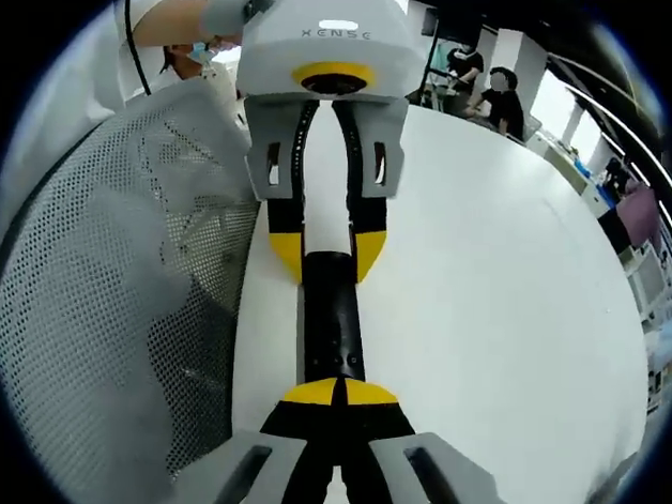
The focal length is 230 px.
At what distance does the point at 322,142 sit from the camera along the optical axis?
1.082 ft

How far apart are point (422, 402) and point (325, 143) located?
352mm

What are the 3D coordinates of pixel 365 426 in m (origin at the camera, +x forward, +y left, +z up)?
(0.058, -0.010, -0.058)

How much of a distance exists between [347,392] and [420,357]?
8.3cm

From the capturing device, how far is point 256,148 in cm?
12.0

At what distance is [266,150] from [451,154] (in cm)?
38.1

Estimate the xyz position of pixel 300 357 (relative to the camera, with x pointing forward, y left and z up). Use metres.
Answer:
(0.140, 0.025, -0.072)

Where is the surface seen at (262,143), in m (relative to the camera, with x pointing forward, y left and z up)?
(0.119, 0.043, 0.065)

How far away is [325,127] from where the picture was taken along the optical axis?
1.226ft

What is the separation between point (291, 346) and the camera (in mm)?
145

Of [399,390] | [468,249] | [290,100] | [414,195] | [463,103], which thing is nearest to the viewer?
[290,100]

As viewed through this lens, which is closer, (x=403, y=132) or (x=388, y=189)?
(x=388, y=189)

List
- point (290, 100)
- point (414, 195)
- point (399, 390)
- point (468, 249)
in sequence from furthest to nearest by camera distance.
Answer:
point (414, 195) > point (468, 249) > point (399, 390) > point (290, 100)

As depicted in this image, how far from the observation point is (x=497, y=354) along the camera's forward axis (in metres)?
0.145

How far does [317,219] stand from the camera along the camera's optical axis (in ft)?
0.722

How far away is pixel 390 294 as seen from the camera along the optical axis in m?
0.176

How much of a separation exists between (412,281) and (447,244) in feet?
0.227

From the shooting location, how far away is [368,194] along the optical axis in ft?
0.450

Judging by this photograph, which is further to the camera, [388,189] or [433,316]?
[433,316]

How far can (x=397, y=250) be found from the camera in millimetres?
205

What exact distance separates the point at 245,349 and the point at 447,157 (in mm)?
420

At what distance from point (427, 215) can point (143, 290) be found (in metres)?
0.279

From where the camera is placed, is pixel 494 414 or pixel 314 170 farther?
pixel 314 170
